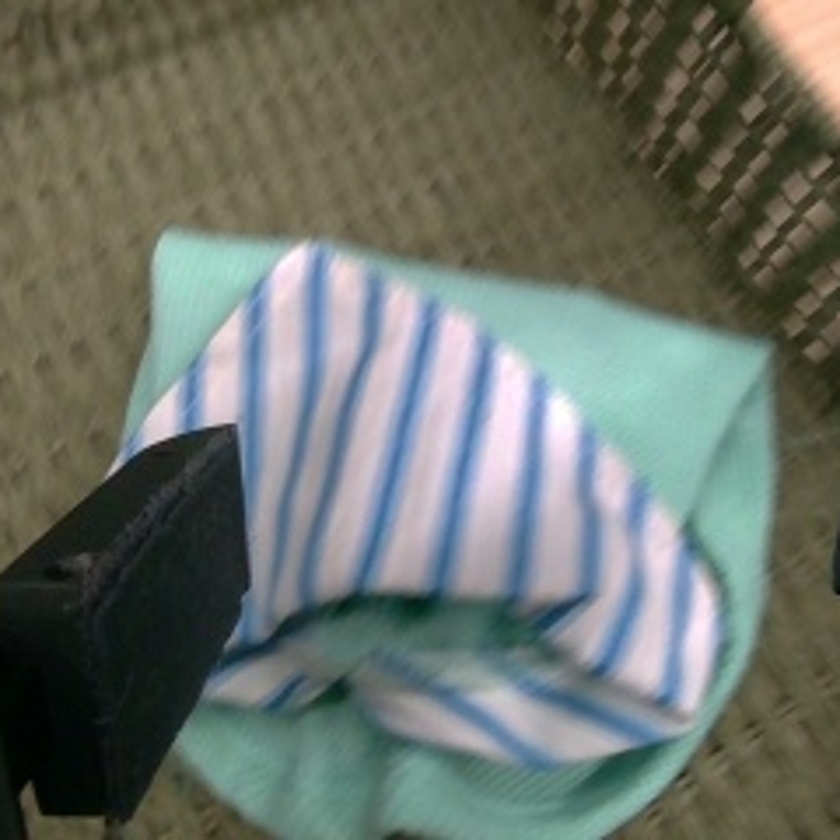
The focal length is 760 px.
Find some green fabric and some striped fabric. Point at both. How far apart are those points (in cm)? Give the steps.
Green fabric: pixel (323, 778), depth ≈ 16.8 cm
Striped fabric: pixel (442, 495), depth ≈ 15.8 cm
Gap across the image ≈ 6.9 cm
Depth gap = 16.8 − 15.8 = 1.0 cm
Distance = √(gap across the image² + depth gap²) = √(6.9² + 1.0²) = 7.0 cm
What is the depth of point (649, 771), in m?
0.17
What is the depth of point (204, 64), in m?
0.24
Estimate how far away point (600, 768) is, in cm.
17.2
